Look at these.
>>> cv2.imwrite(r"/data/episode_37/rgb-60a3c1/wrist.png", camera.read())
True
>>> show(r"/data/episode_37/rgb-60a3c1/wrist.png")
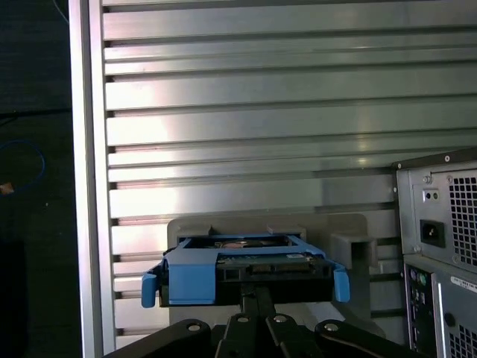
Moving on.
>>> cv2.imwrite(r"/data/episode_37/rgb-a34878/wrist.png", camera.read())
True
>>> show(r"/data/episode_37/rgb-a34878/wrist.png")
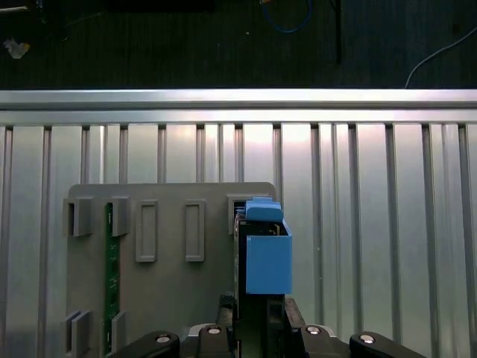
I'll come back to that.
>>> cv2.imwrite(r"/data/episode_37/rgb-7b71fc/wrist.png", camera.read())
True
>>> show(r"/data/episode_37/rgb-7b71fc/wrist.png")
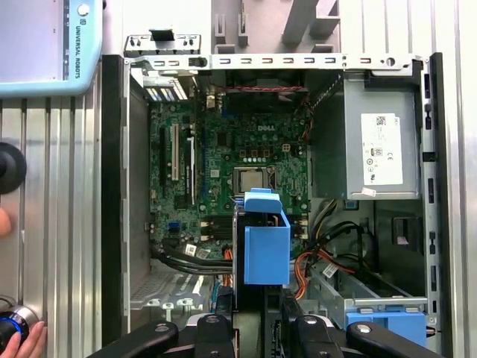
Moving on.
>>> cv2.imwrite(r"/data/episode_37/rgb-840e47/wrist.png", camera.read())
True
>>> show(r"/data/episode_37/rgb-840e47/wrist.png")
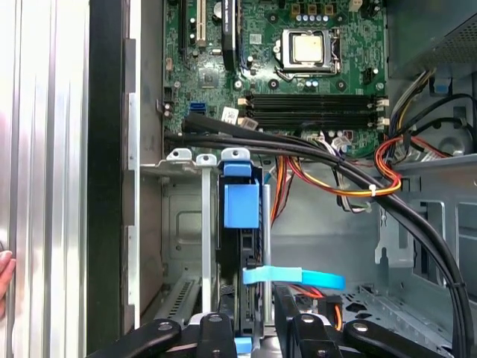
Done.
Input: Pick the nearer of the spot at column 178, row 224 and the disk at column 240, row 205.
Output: The disk at column 240, row 205.
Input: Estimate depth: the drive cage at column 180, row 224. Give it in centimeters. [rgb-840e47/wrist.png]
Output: Around 32.8 centimetres.
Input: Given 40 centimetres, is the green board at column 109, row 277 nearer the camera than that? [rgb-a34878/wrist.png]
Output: Yep.
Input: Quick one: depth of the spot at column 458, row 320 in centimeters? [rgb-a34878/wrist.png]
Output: Around 30.1 centimetres.
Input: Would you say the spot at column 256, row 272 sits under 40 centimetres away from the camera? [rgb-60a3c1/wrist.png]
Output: Yep.
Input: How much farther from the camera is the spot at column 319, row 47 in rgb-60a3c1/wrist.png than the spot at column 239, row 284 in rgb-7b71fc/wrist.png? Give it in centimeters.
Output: 19.9 centimetres.
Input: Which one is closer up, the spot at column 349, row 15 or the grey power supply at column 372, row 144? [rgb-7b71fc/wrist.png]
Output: The grey power supply at column 372, row 144.
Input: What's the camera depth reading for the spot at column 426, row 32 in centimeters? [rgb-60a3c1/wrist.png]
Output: Around 33.9 centimetres.
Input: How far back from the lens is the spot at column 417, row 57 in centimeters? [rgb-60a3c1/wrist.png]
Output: Around 33.7 centimetres.
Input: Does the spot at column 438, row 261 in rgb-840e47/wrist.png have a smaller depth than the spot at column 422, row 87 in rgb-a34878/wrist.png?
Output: Yep.
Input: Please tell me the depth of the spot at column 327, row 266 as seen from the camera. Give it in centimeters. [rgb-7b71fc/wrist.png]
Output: Around 41.7 centimetres.
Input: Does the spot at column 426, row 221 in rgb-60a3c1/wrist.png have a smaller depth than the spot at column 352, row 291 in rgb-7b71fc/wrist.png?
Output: Yep.
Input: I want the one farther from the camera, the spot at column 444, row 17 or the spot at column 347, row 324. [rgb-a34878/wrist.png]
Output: The spot at column 444, row 17.
